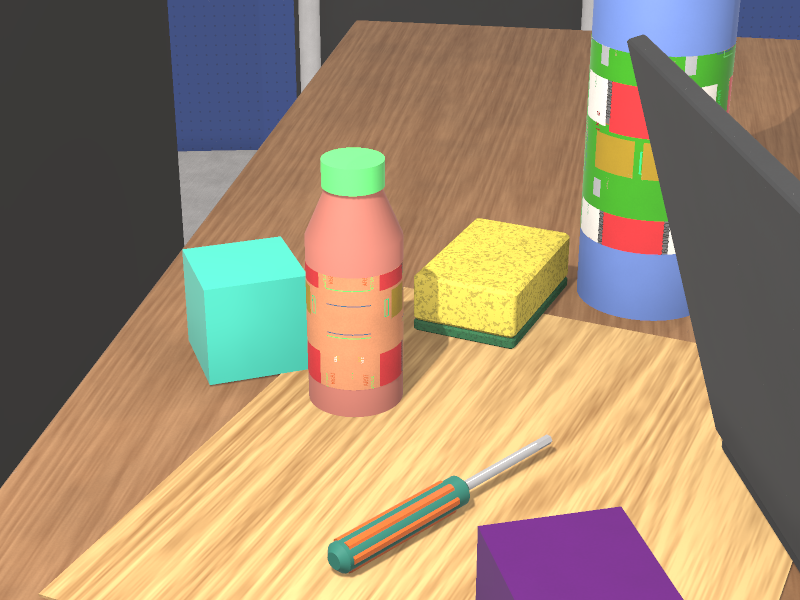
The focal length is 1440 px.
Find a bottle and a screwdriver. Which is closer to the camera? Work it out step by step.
Bottle: pixel (354, 288), depth ≈ 67.2 cm
Screwdriver: pixel (414, 515), depth ≈ 60.5 cm
Compare the depths: 60.5 < 67.2
Closer to the camera: screwdriver
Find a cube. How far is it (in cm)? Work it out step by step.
Position in the image: (246, 309)
Edge pixels: (238, 242), (256, 377)
Size in pixels = √((256 - 238)² + (377 - 242)²) = 136 px
True size ≈ 7.4 cm
Distance = focal length × true size / size in pixels = 1440 × 7.4 / 136 = 78.4 cm
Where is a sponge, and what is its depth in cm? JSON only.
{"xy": [491, 282], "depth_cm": 76.4}
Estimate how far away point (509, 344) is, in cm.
76.5
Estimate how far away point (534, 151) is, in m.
1.05
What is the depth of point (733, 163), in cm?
48.0
